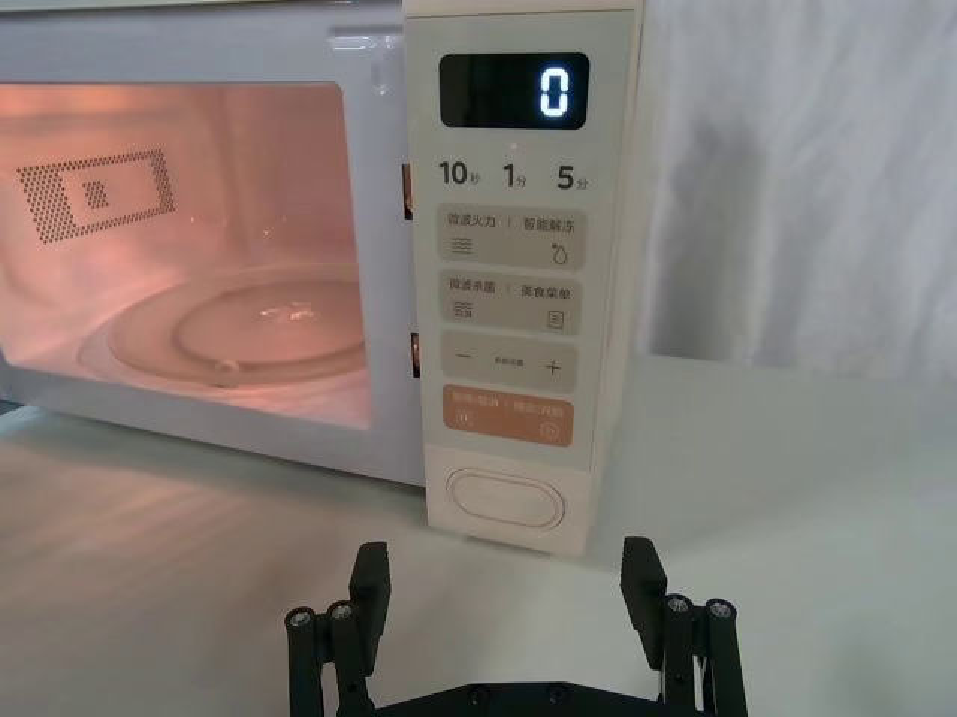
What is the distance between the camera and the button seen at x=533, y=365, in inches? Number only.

9.5

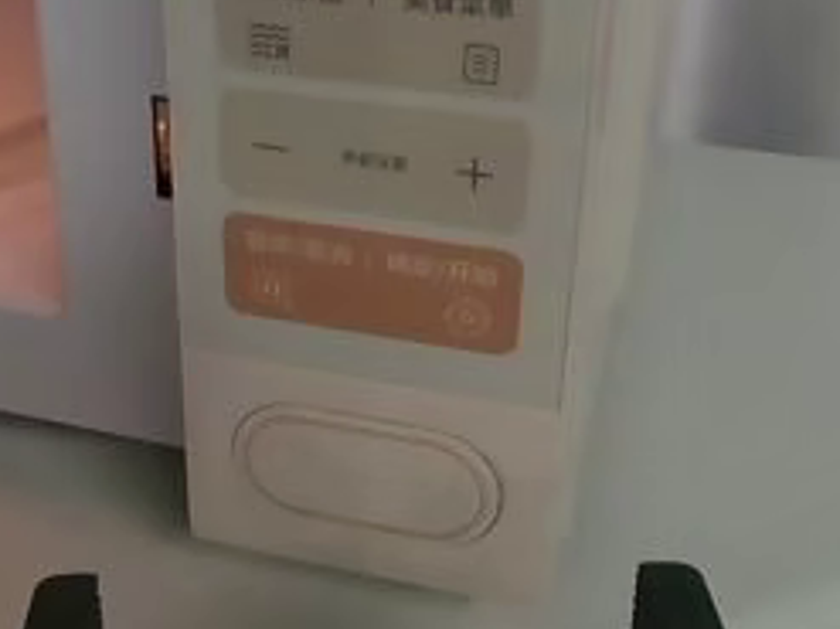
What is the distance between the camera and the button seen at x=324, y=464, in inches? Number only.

11.0

